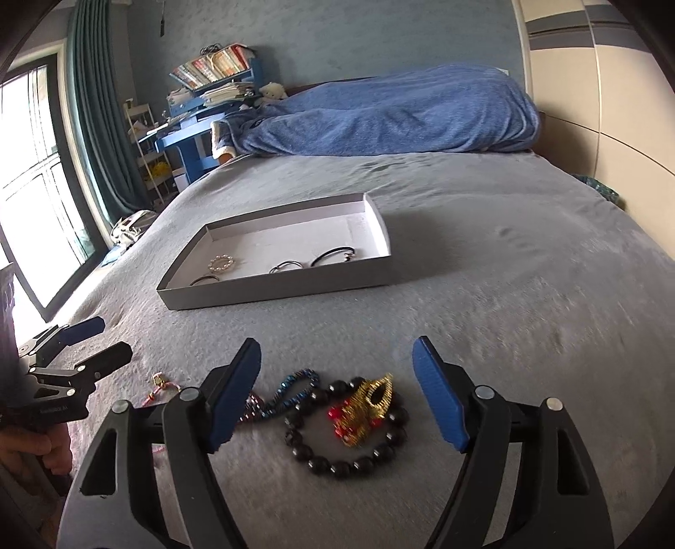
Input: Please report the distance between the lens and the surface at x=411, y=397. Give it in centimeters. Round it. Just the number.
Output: 17
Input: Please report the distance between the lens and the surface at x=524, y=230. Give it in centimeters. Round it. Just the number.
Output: 33
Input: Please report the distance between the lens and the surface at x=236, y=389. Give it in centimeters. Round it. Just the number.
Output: 8
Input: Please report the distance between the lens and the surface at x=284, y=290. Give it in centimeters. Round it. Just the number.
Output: 28
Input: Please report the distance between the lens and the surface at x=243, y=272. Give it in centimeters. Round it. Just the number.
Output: 34
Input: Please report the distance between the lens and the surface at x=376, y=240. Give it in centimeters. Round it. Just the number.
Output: 34
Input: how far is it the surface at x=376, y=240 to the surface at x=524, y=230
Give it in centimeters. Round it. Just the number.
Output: 25
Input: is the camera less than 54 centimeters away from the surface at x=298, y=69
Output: nope
